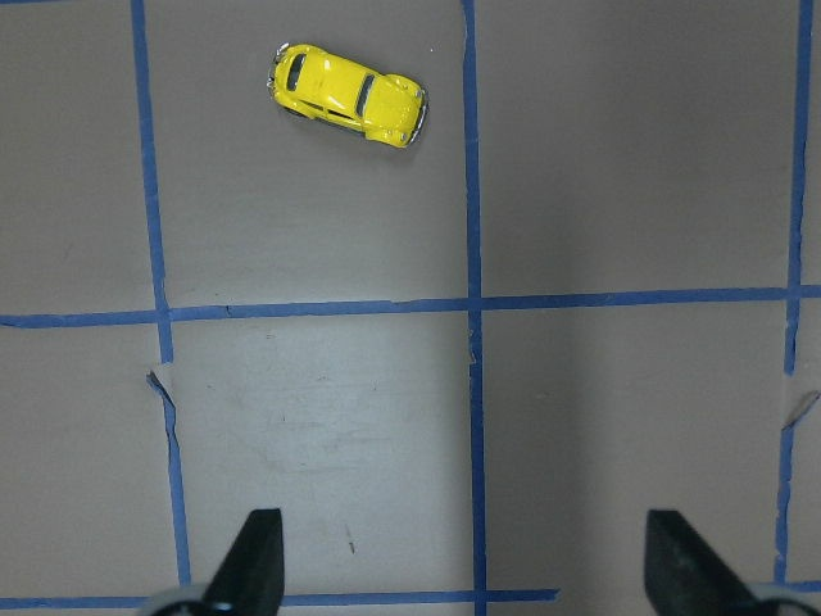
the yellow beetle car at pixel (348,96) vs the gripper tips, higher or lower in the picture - Higher.
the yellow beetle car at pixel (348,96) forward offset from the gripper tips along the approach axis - 10.8 in.
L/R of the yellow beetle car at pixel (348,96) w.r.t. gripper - Left.
